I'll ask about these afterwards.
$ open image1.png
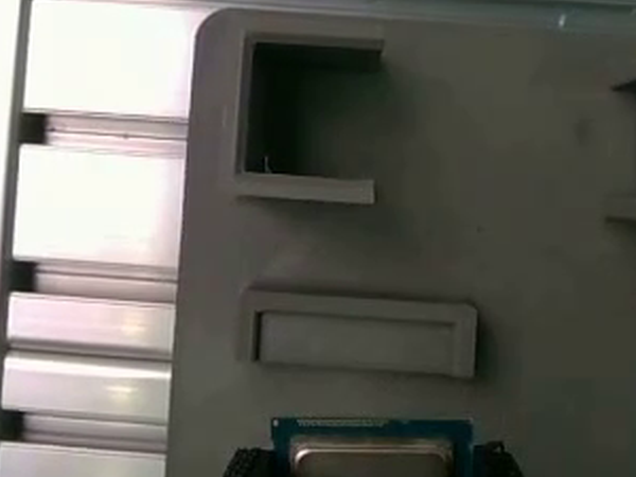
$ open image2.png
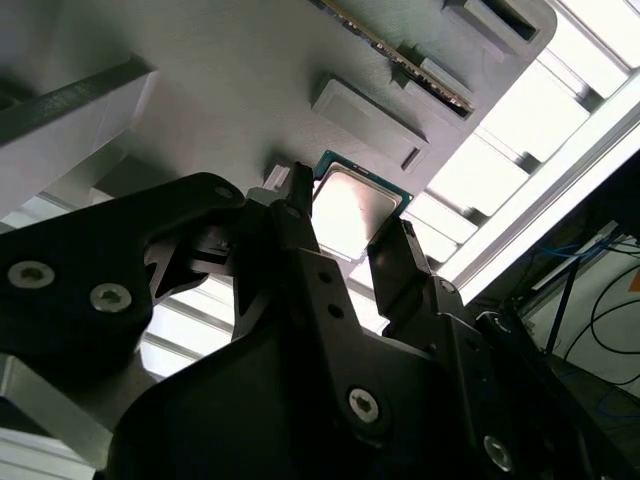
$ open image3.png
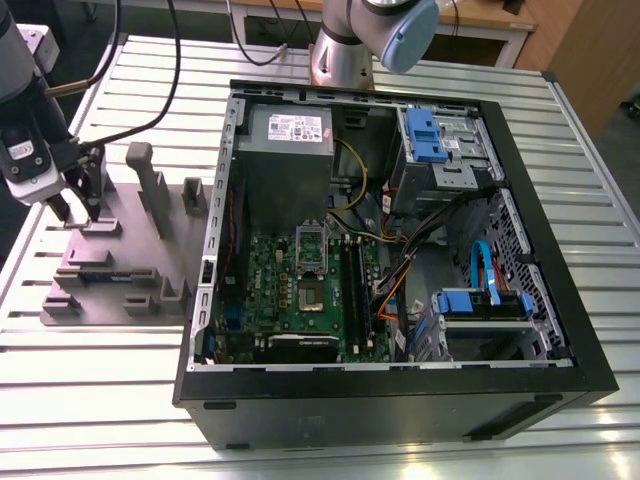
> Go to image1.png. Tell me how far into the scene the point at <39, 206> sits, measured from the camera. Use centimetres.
22.6 centimetres
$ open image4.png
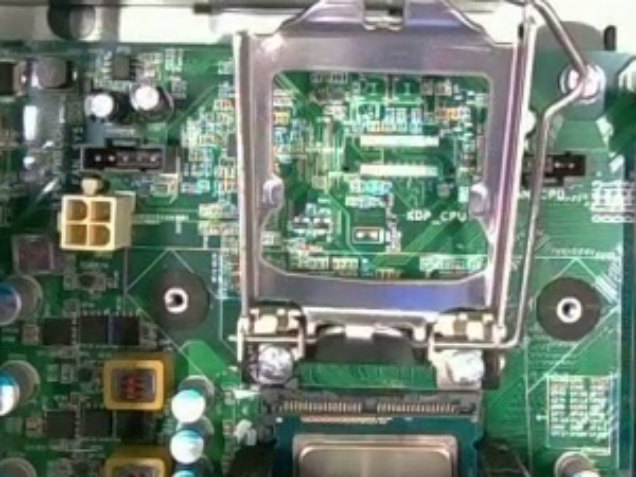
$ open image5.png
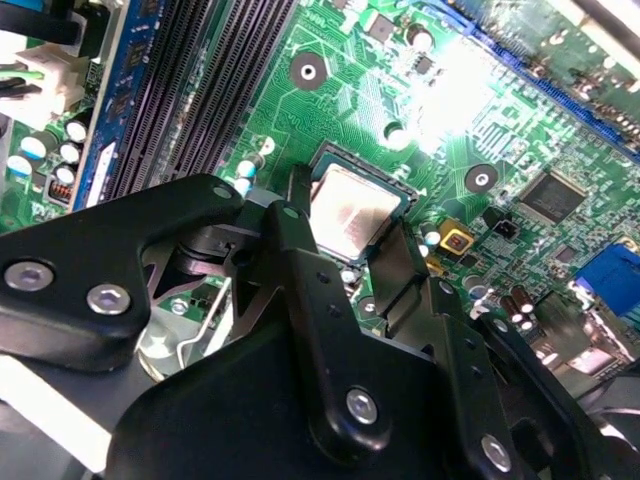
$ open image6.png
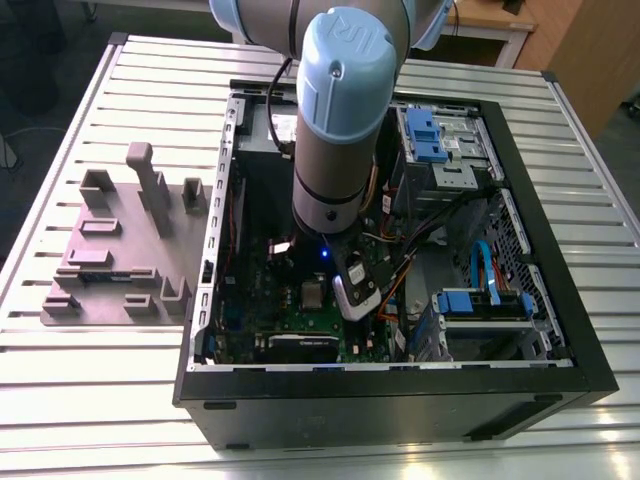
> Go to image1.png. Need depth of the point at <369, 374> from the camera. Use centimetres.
21.9 centimetres
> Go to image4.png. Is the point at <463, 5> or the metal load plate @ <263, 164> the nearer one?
the metal load plate @ <263, 164>
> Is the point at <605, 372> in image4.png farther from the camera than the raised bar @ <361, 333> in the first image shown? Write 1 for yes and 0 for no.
0
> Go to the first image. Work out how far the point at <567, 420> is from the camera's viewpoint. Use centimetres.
22.0 centimetres
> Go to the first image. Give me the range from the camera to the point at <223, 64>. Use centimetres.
21.6 centimetres
